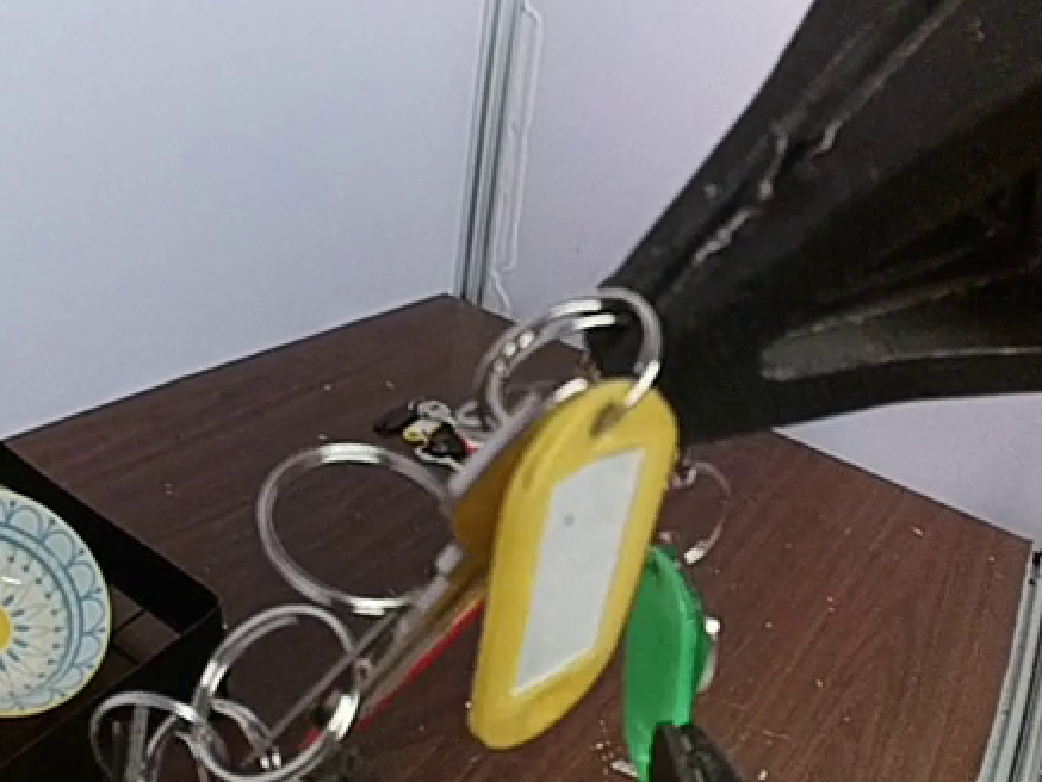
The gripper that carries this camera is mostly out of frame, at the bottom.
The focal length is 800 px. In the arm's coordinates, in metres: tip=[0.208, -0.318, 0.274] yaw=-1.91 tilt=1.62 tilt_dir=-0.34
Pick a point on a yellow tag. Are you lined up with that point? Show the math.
Yellow tag: pixel (592, 468)
Spot straight below the gripper: (514, 757)
Gap right in the picture ≈ 0.002 m
Gap up in the picture ≈ -0.002 m
Picture right, in the arm's axes = (cos(yaw), sin(yaw)) = (cos(-1.91), sin(-1.91)) = (-0.333, -0.943)
Picture up, in the arm's axes = (-sin(yaw), cos(yaw)) = (0.943, -0.333)
Move = gap right × picture right + gap up × picture up = 0.002 × (-0.333, -0.943) + (-0.002) × (0.943, -0.333) = (-0.003, -0.001) m
Target = tip + move = (0.208, -0.318) + (-0.003, -0.001) = (0.205, -0.319) m
Distance to move = √((-0.003)² + (-0.001)²) = 0.003 m
Lined up (within 0.02 m)? 0.003 < 0.02, so yes
